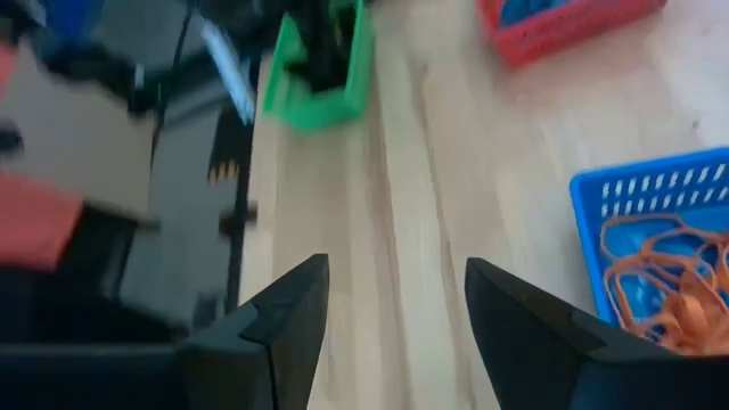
Tell me: which way should the gripper move sideways to avoid the green basket at pixel [310, 112], left or right? Answer: right
On screen, relative to the green basket at pixel [310, 112], is the red basket at pixel [573, 22] up or down? Answer: up
Does the blue basket at pixel [674, 183] have to shift right or left so it's in the horizontal middle of the photo? Answer: left
